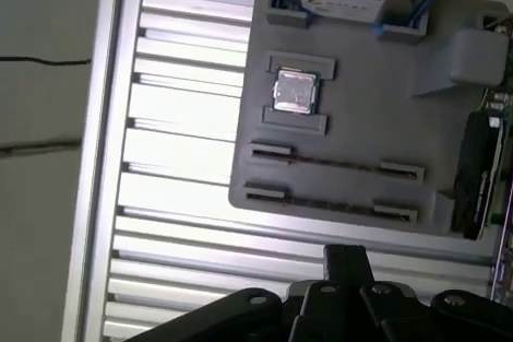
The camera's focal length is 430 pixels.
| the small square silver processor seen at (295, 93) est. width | 3.6 cm |
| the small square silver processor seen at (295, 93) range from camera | 35.4 cm |
